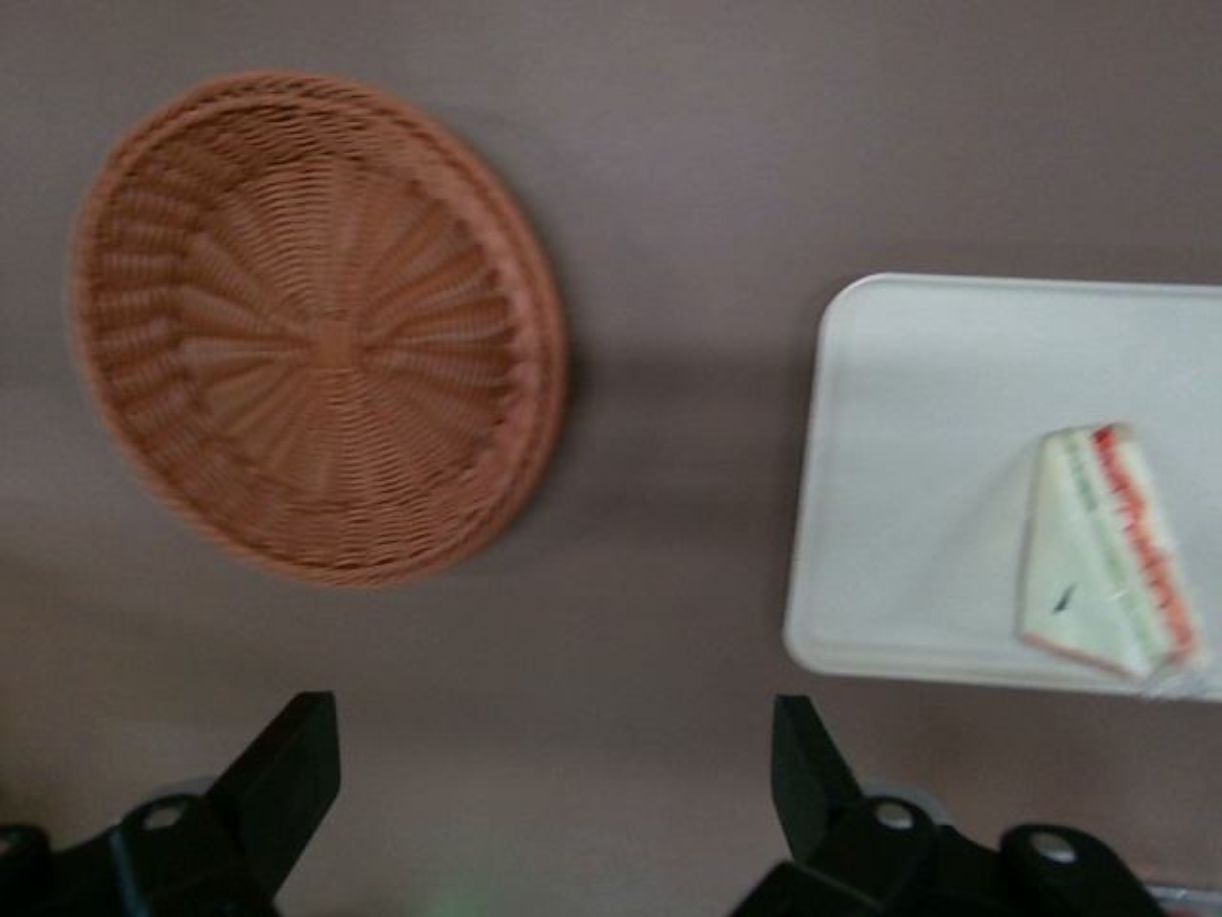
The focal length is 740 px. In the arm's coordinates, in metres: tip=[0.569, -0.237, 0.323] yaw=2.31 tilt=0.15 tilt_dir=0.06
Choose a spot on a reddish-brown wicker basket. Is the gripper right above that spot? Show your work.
Reddish-brown wicker basket: pixel (319, 329)
Where the gripper would land: (640, 412)
Offset right in the picture: about -0.199 m
Offset up in the picture: about 0.054 m
Picture right, in the arm's axes = (cos(yaw), sin(yaw)) = (cos(2.31), sin(2.31)) = (-0.674, 0.739)
Picture up, in the arm's axes = (-sin(yaw), cos(yaw)) = (-0.739, -0.674)
Move = offset right * picture right + offset up * picture up = -0.199 * (-0.674, 0.739) + 0.054 * (-0.739, -0.674) = (0.094, -0.183) m
Target = tip + move = (0.569, -0.237) + (0.094, -0.183) = (0.663, -0.420) m
Length of the move = sqrt(0.094^2 + (-0.183)^2) = 0.206 m
Lined up (within 0.02 m)? 0.206 >= 0.02, so no
